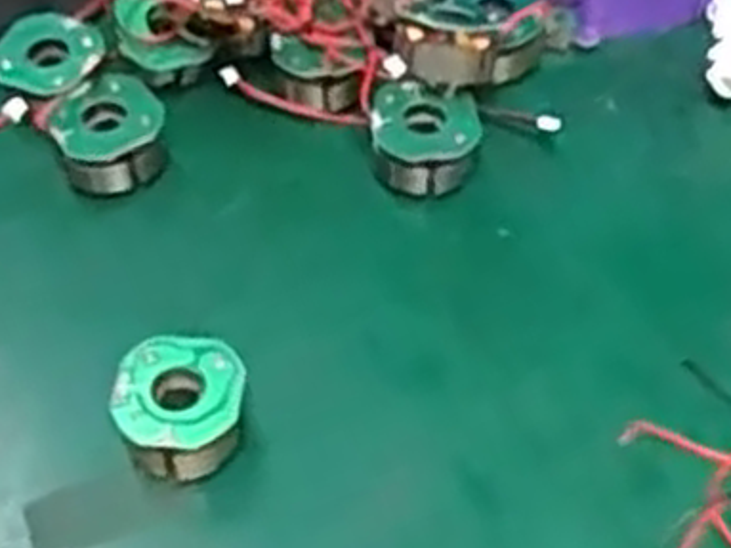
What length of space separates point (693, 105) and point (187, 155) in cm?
15.5

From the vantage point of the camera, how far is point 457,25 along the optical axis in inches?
15.73

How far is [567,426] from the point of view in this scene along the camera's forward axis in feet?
1.211

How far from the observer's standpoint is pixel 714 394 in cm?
37.2

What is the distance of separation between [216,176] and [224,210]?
0.013 meters

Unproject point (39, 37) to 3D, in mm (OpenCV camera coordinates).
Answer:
(-97, -70, 419)

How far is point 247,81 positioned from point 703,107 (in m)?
0.140

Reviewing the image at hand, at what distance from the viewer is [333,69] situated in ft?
1.343

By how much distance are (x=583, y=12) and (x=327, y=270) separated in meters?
0.120

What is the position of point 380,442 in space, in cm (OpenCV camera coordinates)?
(0.4, 4.2, 36.4)

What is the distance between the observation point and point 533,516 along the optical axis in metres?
0.352

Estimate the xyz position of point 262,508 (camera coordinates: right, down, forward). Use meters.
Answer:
(-0.025, 0.057, 0.353)

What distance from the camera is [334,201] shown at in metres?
0.412

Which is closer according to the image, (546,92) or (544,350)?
(544,350)

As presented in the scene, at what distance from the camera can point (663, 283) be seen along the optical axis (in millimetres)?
395

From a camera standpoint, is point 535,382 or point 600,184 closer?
point 535,382

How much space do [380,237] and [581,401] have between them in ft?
0.246

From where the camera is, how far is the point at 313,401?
370 millimetres

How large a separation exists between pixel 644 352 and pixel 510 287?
4.1cm

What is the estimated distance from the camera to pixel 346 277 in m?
0.396
